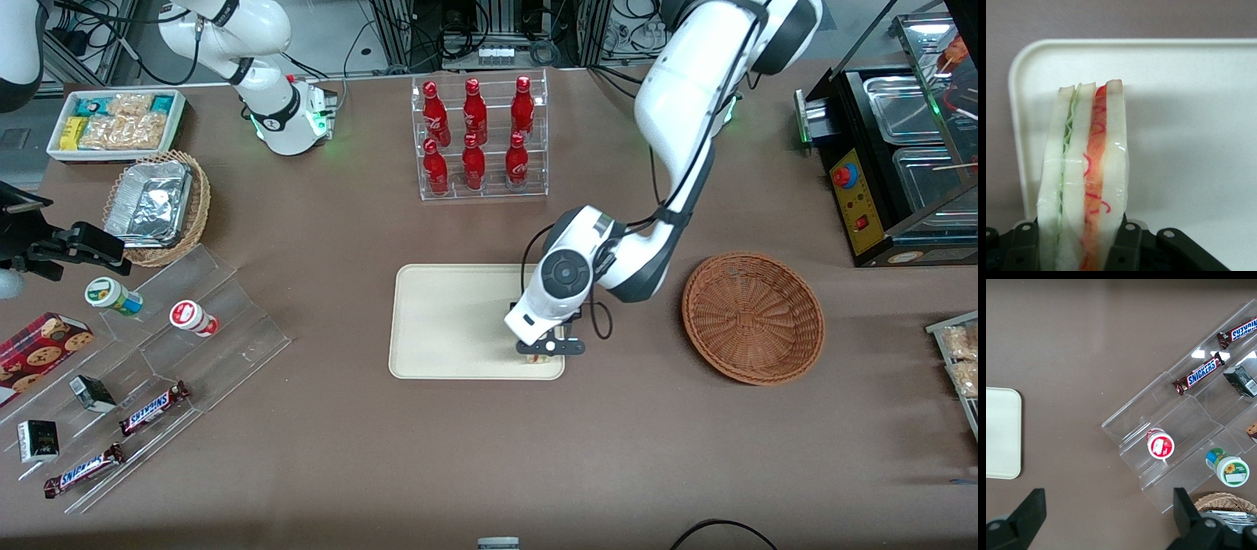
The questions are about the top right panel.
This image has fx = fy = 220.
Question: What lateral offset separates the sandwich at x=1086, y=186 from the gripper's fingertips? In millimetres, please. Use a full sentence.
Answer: The sideways correction needed to align the end effector with the sandwich at x=1086, y=186 is 4 millimeters right.

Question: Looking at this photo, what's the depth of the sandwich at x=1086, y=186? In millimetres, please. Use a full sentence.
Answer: In camera coordinates, the sandwich at x=1086, y=186 has a depth of 113 millimeters.

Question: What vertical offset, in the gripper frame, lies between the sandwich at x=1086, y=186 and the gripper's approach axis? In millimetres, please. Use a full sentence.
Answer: To line the gripper up with the sandwich at x=1086, y=186 in its own frame, it must move 36 millimeters up.

